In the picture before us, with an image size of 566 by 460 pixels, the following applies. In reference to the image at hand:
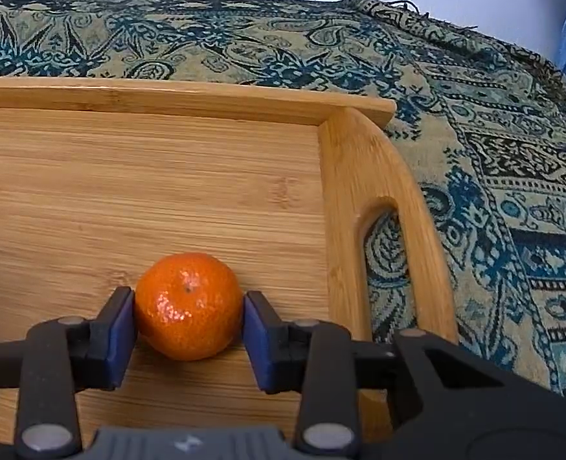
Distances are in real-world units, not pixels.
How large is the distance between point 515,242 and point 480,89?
0.179m

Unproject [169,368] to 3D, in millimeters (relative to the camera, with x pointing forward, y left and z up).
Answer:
(160, 38, -49)

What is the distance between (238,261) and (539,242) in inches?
6.50

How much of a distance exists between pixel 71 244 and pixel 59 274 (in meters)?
0.016

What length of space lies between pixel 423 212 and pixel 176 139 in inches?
5.21

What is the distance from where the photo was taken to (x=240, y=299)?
0.521 ft

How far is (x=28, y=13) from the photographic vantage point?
1.046ft

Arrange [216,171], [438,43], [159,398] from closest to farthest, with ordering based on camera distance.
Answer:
1. [159,398]
2. [216,171]
3. [438,43]

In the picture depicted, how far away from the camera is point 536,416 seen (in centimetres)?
6.3

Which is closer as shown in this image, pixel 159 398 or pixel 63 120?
pixel 159 398

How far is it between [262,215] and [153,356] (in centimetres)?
8.1

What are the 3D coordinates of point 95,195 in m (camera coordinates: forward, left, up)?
(0.211, 0.086, 0.015)

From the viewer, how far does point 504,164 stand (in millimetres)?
279

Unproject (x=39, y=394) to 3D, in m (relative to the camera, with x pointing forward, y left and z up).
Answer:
(0.065, 0.036, -0.027)

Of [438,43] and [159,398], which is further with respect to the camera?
[438,43]

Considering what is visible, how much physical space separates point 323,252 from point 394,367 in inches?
4.46

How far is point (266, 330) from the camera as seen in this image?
0.359 feet

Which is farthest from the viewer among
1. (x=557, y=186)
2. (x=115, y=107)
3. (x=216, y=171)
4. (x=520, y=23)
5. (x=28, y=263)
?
(x=520, y=23)

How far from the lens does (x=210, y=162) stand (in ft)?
0.768

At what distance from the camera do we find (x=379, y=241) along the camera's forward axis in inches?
8.67

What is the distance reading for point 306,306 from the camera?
0.607 ft

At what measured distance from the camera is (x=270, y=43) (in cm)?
36.1

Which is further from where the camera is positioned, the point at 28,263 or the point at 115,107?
the point at 115,107
